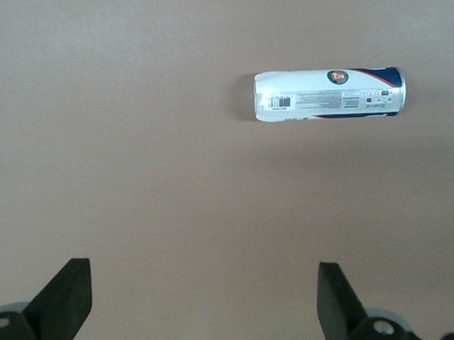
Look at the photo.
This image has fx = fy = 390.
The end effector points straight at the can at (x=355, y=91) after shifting 7.4 inches to the right and 3.7 inches up.
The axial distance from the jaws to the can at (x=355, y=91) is 15.3 inches.
